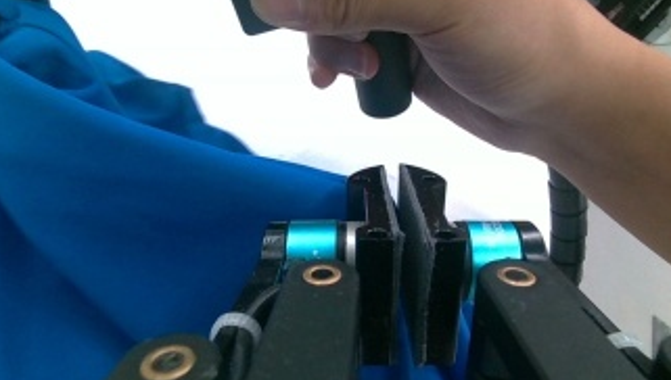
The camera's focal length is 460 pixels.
the blue cloth at (65,266)/pixel (253,276) farther from lens ... The blue cloth at (65,266).
dist the blue cloth at (65,266) to pixel (59,335) ... 2.2 cm.
deeper of pixel (268,19) and pixel (228,282) ... Pixel (228,282).
estimated depth of pixel (44,345) ... 14.0 cm.
pixel (59,335) camera range ... 14.6 cm.
pixel (552,15) distance from viewpoint ... 13.4 cm.
pixel (634,145) depth value ... 14.9 cm.
